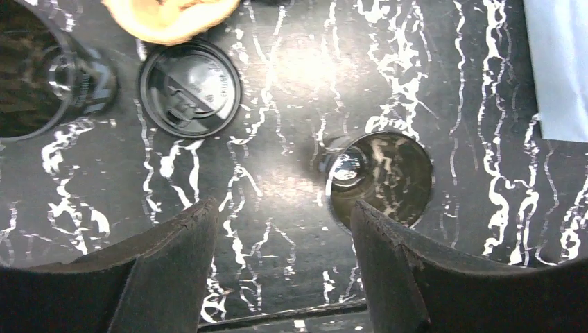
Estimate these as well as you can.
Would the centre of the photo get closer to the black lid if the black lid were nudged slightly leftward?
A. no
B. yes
A
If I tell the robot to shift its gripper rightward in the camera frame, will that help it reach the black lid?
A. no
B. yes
A
